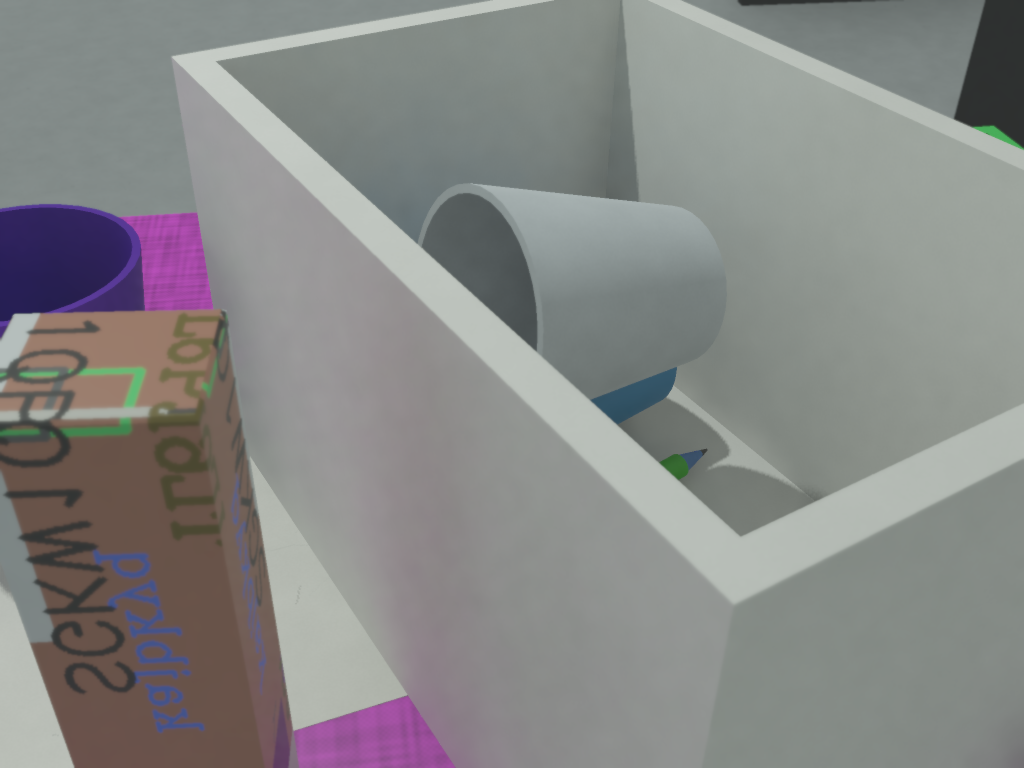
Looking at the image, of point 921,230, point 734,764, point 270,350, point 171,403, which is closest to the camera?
point 171,403

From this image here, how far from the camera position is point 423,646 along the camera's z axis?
348 mm

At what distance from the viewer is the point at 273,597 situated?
1.360ft

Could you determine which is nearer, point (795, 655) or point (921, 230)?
point (795, 655)

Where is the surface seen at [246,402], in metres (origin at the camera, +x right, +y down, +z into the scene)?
(-0.109, 0.008, 0.455)

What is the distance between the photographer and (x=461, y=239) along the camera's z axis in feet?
1.283

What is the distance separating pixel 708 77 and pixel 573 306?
15.0 cm

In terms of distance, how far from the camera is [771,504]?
45.6 cm

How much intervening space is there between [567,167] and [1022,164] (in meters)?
0.214

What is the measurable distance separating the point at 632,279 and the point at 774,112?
0.106 meters

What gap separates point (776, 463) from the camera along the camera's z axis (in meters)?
0.473

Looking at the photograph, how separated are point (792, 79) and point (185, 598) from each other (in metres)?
0.286

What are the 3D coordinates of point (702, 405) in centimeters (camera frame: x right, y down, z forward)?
(8.7, 1.0, 50.7)

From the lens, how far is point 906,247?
0.377m

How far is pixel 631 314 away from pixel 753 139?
0.114 meters

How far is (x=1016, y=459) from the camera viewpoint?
221 millimetres

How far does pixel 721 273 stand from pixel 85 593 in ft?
0.785

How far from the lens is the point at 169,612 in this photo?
22.3 cm

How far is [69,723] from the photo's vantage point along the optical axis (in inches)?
9.50

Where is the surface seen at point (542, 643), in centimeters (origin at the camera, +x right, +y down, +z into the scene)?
(0.7, 6.2, 26.5)

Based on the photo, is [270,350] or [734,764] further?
[270,350]

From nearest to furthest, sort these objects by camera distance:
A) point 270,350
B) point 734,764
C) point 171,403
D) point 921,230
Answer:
point 171,403, point 734,764, point 921,230, point 270,350

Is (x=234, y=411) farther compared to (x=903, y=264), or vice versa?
(x=903, y=264)
